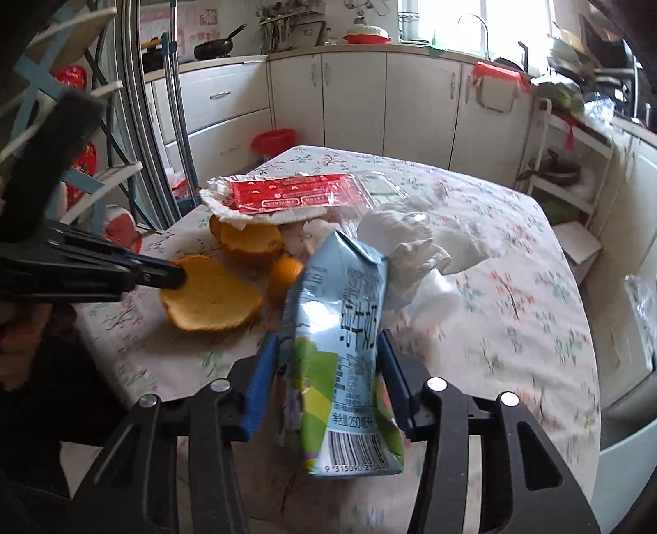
**Question:** Work out how far the crumpled milk carton at <341, 362> is from the camera's viewpoint.
A) 1.8 inches
B) 8.2 inches
C) 3.9 inches
D) 0.9 inches
**Answer:** C

**Question:** I'm trying to figure out if the surface at <331, 62> or the surface at <176, 388> is closer to the camera. Which?
A) the surface at <331, 62>
B) the surface at <176, 388>
**Answer:** B

**Question:** What's the distance from my viewpoint to the surface at <470, 295>?
A) 3.0 inches
B) 4.8 inches
C) 1.9 inches
D) 7.5 inches
**Answer:** D

**Question:** I'd like to know which is nearer the camera: the surface at <402, 336> or the surface at <328, 357>.
A) the surface at <328, 357>
B) the surface at <402, 336>
**Answer:** A

